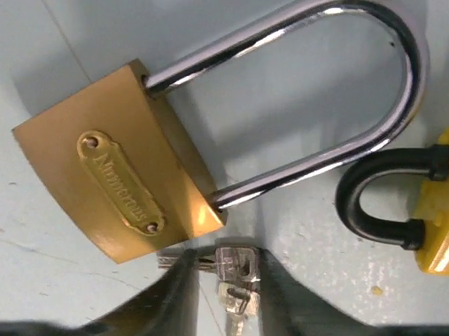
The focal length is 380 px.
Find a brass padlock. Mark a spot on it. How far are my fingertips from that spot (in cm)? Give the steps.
Where the fingertips would meet: at (227, 255), depth ≈ 14.9 cm
Brass padlock: at (112, 155), depth ≈ 10.9 cm
Forward = object depth - fingertip depth = 10.9 - 14.9 = -4.0 cm
Right of the fingertips ≈ -3.3 cm
Down from the fingertips ≈ -3.3 cm
Total distance = √(forward² + right² + down²) = √((-4.0)² + (-3.3)² + (-3.3)²) = 6.1 cm
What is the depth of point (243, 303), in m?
0.158
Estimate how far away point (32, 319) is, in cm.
18.7
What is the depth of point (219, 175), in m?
0.130
